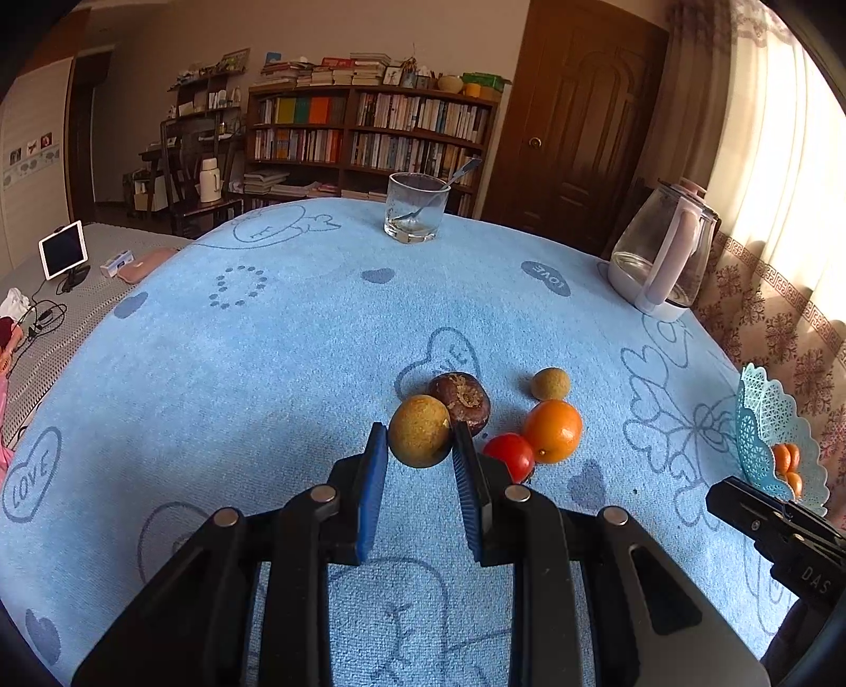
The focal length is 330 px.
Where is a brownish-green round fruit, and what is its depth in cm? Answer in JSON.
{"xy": [418, 430], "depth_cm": 10.9}
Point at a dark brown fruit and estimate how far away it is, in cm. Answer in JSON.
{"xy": [459, 392], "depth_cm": 18.5}
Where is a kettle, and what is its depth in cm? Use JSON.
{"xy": [659, 258], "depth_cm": 31.1}
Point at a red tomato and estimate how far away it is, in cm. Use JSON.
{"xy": [512, 449], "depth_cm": 15.8}
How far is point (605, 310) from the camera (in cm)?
34.4
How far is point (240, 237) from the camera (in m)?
0.311
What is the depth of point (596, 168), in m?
1.520
